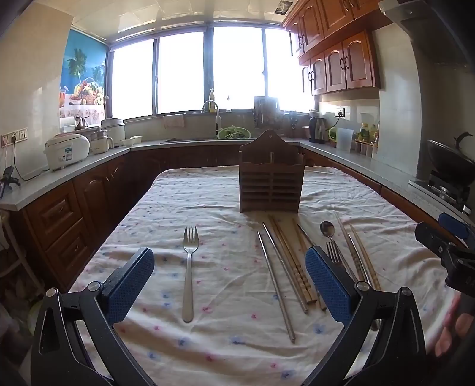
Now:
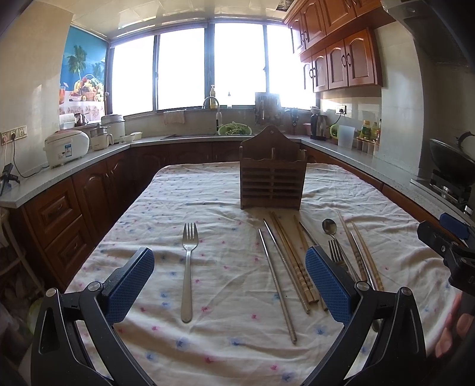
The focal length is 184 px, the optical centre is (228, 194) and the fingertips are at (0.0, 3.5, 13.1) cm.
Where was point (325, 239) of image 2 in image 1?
[323, 241]
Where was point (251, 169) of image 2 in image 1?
[250, 173]
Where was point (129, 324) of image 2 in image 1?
[131, 324]
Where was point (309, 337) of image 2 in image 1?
[307, 335]
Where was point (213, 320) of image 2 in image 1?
[214, 320]
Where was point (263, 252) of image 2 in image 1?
[262, 254]
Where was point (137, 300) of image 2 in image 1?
[139, 301]
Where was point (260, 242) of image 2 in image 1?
[259, 244]
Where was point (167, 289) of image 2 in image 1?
[169, 290]
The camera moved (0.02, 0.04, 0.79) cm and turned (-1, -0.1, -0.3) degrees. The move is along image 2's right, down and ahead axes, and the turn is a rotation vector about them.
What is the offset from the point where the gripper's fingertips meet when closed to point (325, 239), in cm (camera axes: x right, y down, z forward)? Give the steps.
Match in image 1: (323, 241)
Lens distortion: too large to triangulate
Estimated depth ≈ 29.9 cm
Right of the camera ≈ 18.0 cm
Down from the camera ≈ 8.3 cm
Offset = (right, down, depth) − fingertips = (18.0, 8.3, 29.9) − (0.0, 3.5, 13.1) = (18.0, 4.8, 16.8) cm
Between the fingers? no
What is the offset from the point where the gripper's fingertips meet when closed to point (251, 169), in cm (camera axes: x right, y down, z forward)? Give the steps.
Match in image 1: (250, 173)
Lens distortion: small
With the camera's turn undone = (250, 173) rotated by (1, 0.1, 0.3) degrees = (250, 170)
Parallax in x = 250 − 251 = -1 px, too small to triangulate
Estimated depth ≈ 38.0 cm
Right of the camera = (x − centre x) × depth ÷ focal length = (251 − 228) × 38.0 ÷ 184 = 4.8 cm
Down from the camera = (y − centre y) × depth ÷ focal length = (169 − 194) × 38.0 ÷ 184 = -5.2 cm
Offset = (right, down, depth) − fingertips = (4.8, -5.2, 38.0) − (0.0, 3.5, 13.1) = (4.8, -8.7, 24.9) cm
Between the fingers? no
